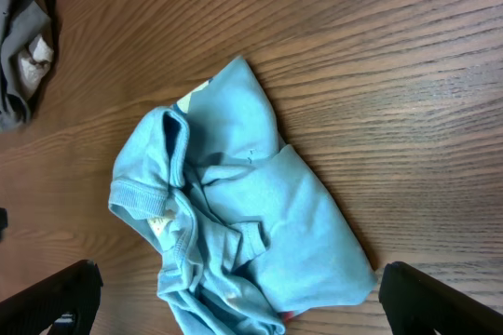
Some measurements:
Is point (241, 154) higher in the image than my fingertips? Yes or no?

Yes.

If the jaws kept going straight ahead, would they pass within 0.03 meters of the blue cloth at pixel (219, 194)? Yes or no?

No.

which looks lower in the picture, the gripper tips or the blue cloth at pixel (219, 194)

The gripper tips.

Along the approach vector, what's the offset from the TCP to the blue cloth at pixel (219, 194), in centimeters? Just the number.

13.2

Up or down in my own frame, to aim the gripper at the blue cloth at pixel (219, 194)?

down

